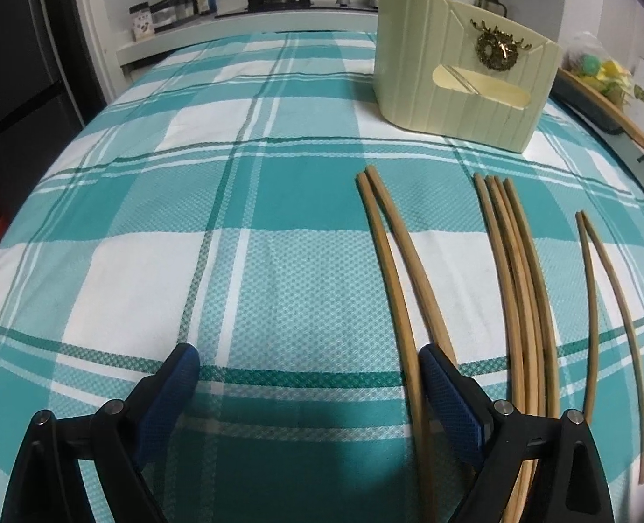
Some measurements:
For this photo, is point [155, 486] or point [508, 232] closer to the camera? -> point [155, 486]
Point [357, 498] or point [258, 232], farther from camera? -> point [258, 232]
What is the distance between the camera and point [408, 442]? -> 3.6 in
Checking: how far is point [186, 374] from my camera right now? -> 3.7 in
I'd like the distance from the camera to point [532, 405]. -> 3.5 in
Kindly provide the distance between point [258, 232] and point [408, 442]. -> 4.9 in
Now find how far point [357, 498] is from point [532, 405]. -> 3.3 in
